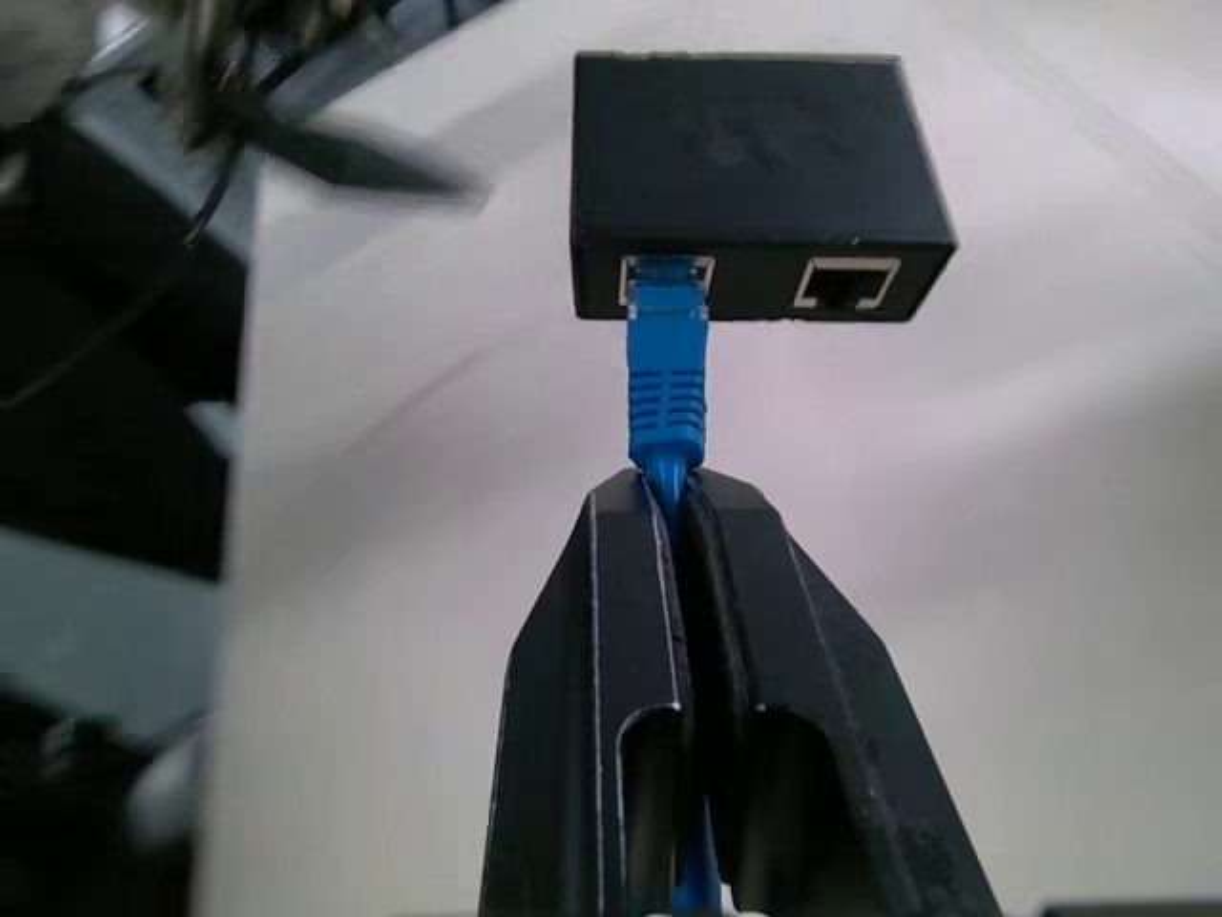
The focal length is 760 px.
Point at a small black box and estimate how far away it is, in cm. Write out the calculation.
Pixel: (783, 170)
Edges: (573, 185), (938, 190)
Size in pixels = √((938 - 573)² + (190 - 185)²) = 365 px
True size ≈ 5.4 cm
Distance = focal length × true size / size in pixels = 760 × 5.4 / 365 = 11.2 cm
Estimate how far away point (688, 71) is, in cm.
12.0
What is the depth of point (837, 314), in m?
0.120
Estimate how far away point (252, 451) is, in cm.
36.8
